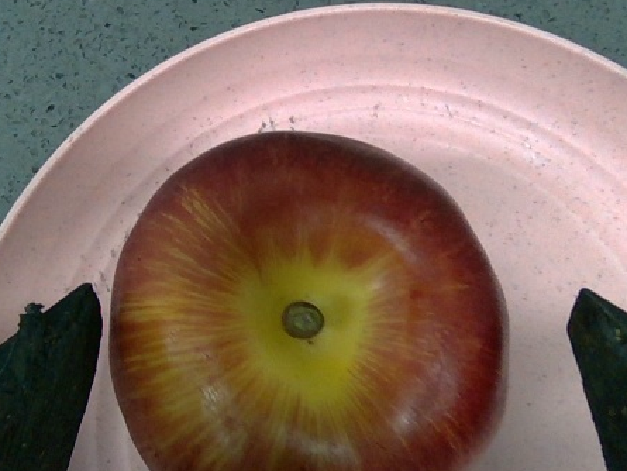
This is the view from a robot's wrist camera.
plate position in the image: <503, 127>
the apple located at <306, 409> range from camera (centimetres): 8.9
